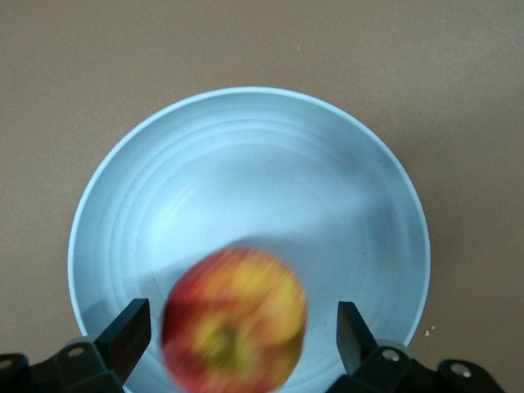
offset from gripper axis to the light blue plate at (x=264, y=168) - right by 10 millimeters, up by 79 millimeters
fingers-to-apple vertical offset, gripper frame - up by 15 millimeters
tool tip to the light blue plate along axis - 33 millimeters
